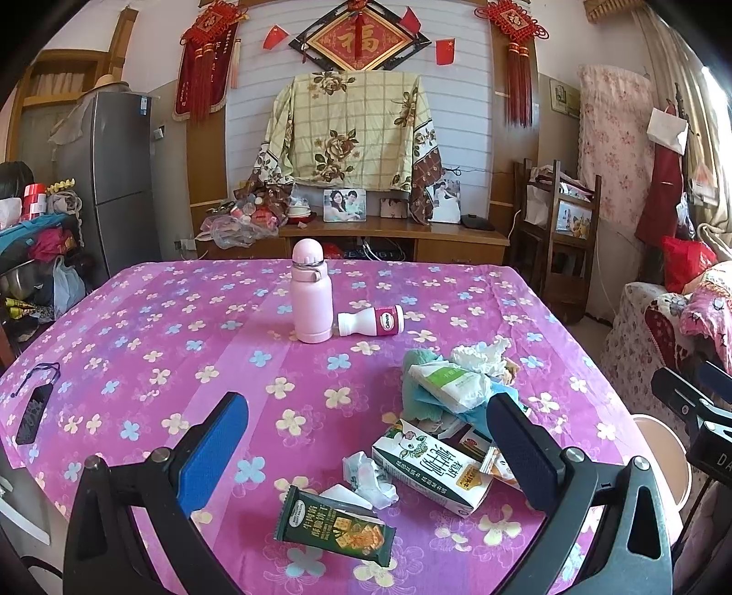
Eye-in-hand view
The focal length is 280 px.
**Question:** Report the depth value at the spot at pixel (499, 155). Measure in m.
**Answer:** 1.47

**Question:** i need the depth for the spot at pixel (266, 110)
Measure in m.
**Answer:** 1.36

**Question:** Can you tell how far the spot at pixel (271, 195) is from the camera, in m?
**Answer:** 1.45

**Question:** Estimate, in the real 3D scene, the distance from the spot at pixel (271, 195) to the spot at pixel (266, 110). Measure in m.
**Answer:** 0.64

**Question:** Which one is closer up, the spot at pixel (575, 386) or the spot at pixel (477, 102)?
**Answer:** spot at pixel (575, 386)

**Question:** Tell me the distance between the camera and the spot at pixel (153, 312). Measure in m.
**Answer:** 0.55

